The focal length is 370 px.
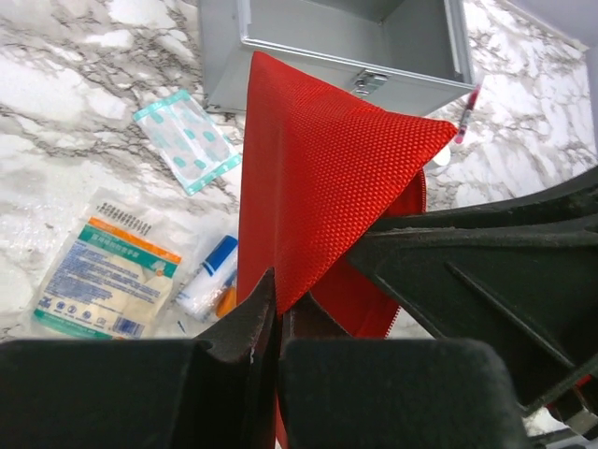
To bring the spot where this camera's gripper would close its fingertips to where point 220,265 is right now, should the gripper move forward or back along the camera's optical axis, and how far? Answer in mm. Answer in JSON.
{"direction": "forward", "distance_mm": 171}

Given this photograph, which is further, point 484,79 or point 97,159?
point 484,79

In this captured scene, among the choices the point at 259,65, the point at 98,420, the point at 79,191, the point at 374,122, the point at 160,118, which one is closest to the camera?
the point at 98,420

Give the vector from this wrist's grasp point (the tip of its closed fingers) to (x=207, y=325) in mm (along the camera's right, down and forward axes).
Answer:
(-79, 69, 184)

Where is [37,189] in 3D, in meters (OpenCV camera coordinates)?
(-0.211, -0.032, 0.289)

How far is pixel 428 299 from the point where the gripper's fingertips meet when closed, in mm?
56

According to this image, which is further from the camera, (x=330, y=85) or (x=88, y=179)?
(x=88, y=179)

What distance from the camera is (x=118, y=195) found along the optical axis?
31.4 cm

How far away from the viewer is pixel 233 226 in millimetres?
359

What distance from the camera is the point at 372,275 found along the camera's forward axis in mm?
141

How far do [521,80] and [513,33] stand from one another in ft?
0.298

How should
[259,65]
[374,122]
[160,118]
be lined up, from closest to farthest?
1. [374,122]
2. [259,65]
3. [160,118]

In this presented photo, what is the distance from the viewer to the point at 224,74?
0.978 feet

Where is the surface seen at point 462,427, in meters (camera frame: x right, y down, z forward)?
(0.013, 0.016, 0.029)

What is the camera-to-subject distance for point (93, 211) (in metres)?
0.302

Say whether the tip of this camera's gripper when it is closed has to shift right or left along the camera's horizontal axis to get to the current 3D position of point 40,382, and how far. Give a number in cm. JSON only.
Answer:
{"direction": "left", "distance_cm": 1.6}

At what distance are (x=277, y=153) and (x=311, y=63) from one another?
18.3 cm

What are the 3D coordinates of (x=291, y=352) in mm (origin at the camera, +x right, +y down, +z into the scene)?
(-1, 11, 33)

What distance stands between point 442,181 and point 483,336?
41.4cm

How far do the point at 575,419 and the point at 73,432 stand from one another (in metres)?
0.146

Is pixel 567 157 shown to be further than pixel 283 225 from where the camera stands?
Yes

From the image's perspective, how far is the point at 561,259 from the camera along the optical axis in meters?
0.113

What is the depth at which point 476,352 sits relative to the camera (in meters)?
0.033

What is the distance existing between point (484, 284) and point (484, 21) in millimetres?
657

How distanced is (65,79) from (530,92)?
0.705 meters

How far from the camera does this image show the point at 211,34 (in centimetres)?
32.9

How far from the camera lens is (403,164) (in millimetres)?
97
